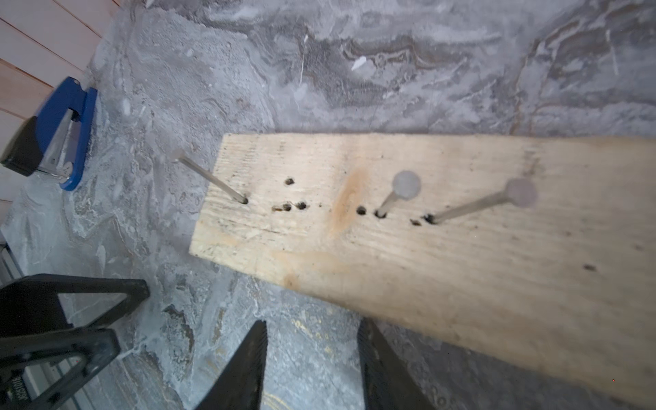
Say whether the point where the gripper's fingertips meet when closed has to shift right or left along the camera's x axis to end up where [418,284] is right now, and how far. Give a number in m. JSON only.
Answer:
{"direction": "right", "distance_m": 0.042}

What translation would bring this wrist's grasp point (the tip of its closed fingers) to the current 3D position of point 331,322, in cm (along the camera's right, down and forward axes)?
(1.0, 1.8, 4.5)

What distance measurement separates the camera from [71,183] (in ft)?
0.988

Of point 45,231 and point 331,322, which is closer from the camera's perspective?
point 331,322

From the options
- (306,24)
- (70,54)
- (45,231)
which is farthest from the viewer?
(70,54)

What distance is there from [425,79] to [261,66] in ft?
0.489

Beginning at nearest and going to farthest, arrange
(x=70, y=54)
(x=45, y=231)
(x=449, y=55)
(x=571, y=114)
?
(x=571, y=114)
(x=449, y=55)
(x=45, y=231)
(x=70, y=54)

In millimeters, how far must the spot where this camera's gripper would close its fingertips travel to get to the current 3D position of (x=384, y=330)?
54

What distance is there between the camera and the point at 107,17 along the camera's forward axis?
0.411 meters

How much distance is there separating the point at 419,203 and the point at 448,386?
8.6 centimetres

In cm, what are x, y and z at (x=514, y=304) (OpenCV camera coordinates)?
(7.2, 3.4, 8.2)

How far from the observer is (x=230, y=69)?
0.779ft

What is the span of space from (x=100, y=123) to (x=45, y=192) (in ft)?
0.431

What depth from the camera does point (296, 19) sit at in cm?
21.7

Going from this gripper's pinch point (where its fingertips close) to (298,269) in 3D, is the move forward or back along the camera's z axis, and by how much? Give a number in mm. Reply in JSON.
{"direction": "forward", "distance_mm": 23}

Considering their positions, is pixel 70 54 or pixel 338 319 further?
pixel 70 54

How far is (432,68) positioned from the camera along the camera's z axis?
155 millimetres

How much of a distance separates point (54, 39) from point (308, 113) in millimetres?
533

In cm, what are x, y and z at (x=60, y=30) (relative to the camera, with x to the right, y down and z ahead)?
(-44.4, -28.0, 39.9)

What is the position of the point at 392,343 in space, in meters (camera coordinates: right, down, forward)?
(0.043, 0.072, 0.126)

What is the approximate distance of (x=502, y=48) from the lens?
0.140 metres

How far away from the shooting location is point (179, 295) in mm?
192

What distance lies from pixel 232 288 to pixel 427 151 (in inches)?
6.17

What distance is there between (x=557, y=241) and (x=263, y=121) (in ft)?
0.644

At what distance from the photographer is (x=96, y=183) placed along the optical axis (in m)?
0.287

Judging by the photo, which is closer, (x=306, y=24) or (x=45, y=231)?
(x=306, y=24)

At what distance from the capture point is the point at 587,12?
128 mm
